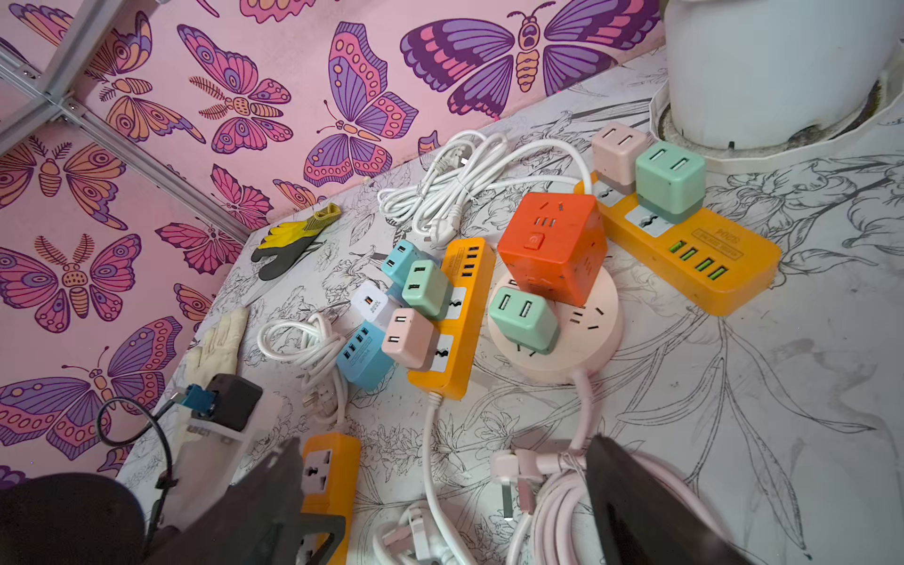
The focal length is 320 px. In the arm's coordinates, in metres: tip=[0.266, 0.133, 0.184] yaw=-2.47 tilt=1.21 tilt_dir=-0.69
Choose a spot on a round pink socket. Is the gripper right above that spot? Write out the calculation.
Round pink socket: pixel (587, 338)
Spot straight below the gripper: (570, 515)
Error right in the image ≈ 0.041 m
Error up in the image ≈ 0.099 m
Image right, in the arm's axes = (cos(yaw), sin(yaw)) = (cos(-2.47), sin(-2.47)) = (-0.783, -0.622)
Image up, in the arm's axes = (-sin(yaw), cos(yaw)) = (0.622, -0.783)
Move = error right · image right + error up · image up = 0.041 · (-0.783, -0.622) + 0.099 · (0.622, -0.783) = (0.029, -0.103) m
Target = tip + move = (0.266, 0.133) + (0.029, -0.103) = (0.295, 0.030) m
Length of the move = √(0.029² + (-0.103)²) = 0.107 m
Lined up (within 0.02 m)? 0.107 ≥ 0.02, so no
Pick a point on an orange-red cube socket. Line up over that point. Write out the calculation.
Orange-red cube socket: pixel (552, 249)
Spot straight below the gripper: (570, 515)
Error right in the image ≈ 0.039 m (measured in the arm's xy plane; from this camera angle, the point appears left of the landing spot)
Error up in the image ≈ 0.136 m
Image right, in the arm's axes = (cos(yaw), sin(yaw)) = (cos(-2.47), sin(-2.47)) = (-0.783, -0.622)
Image up, in the arm's axes = (-sin(yaw), cos(yaw)) = (0.622, -0.783)
Move = error right · image right + error up · image up = 0.039 · (-0.783, -0.622) + 0.136 · (0.622, -0.783) = (0.054, -0.131) m
Target = tip + move = (0.266, 0.133) + (0.054, -0.131) = (0.320, 0.002) m
Length of the move = √(0.054² + (-0.131)²) = 0.142 m
Lined up before moving (within 0.02 m)? 0.142 ≥ 0.02, so no
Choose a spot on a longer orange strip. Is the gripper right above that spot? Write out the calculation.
Longer orange strip: pixel (460, 362)
Spot straight below the gripper: (570, 515)
Error right in the image ≈ -0.070 m
Error up in the image ≈ 0.109 m
Image right, in the arm's axes = (cos(yaw), sin(yaw)) = (cos(-2.47), sin(-2.47)) = (-0.783, -0.622)
Image up, in the arm's axes = (-sin(yaw), cos(yaw)) = (0.622, -0.783)
Move = error right · image right + error up · image up = -0.070 · (-0.783, -0.622) + 0.109 · (0.622, -0.783) = (0.123, -0.042) m
Target = tip + move = (0.266, 0.133) + (0.123, -0.042) = (0.389, 0.091) m
Length of the move = √(0.123² + (-0.042)²) = 0.130 m
Lined up (within 0.02 m)? 0.130 ≥ 0.02, so no
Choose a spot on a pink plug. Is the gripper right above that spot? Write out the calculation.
Pink plug: pixel (408, 338)
Spot straight below the gripper: (570, 515)
Error right in the image ≈ -0.094 m
Error up in the image ≈ 0.115 m
Image right, in the arm's axes = (cos(yaw), sin(yaw)) = (cos(-2.47), sin(-2.47)) = (-0.783, -0.622)
Image up, in the arm's axes = (-sin(yaw), cos(yaw)) = (0.622, -0.783)
Move = error right · image right + error up · image up = -0.094 · (-0.783, -0.622) + 0.115 · (0.622, -0.783) = (0.145, -0.032) m
Target = tip + move = (0.266, 0.133) + (0.145, -0.032) = (0.411, 0.101) m
Length of the move = √(0.145² + (-0.032)²) = 0.148 m
Lined up (within 0.02 m)? 0.148 ≥ 0.02, so no
